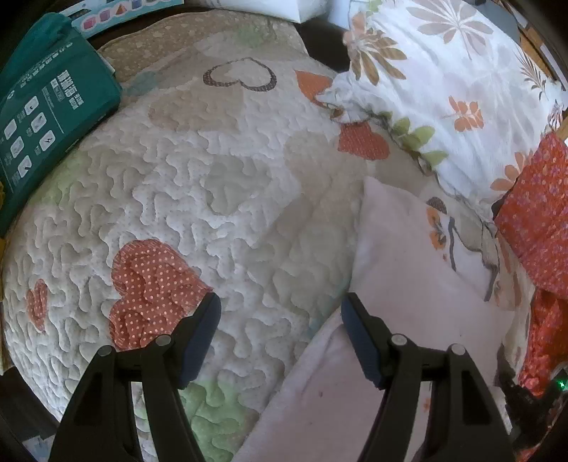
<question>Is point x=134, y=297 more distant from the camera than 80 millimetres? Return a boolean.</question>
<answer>true</answer>
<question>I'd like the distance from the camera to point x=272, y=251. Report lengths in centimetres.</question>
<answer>It's 18.1 centimetres away.</answer>
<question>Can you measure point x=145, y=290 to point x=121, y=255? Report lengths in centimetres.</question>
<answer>My estimate is 3.6 centimetres.</answer>
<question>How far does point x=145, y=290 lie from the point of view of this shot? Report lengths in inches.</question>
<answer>Roughly 5.5 inches.</answer>
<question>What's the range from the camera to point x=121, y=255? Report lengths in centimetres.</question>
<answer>Somewhere near 14.0 centimetres.</answer>
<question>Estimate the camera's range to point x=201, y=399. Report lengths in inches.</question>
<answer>That's 4.7 inches.</answer>
